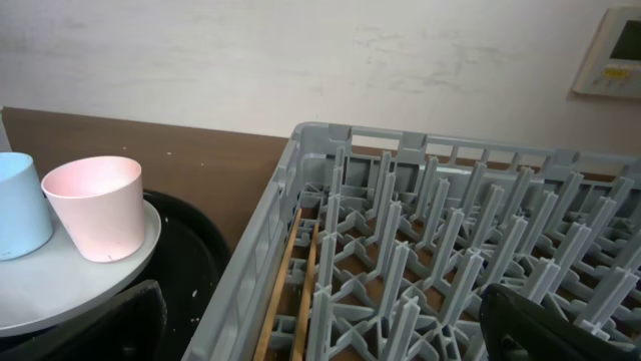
The up/down move of the end effector in its own frame that lines it up with the wooden stick at (265,332) is 13.8cm down.
In the pointing direction, the distance still to close between the jaws and the light-blue cup at (25,221) is 18.8cm.
The off-center distance of the pink cup at (107,204) from the gripper centerline is 18.0cm left.
To line up with the wooden stick at (265,332), the gripper must shift left.
Laterally, the light-blue cup at (25,221) lies away from the gripper tips by 27.9cm left.
Moving straight along its axis, the tool tip reaches the level of the pink cup at (107,204) after 16.9cm.
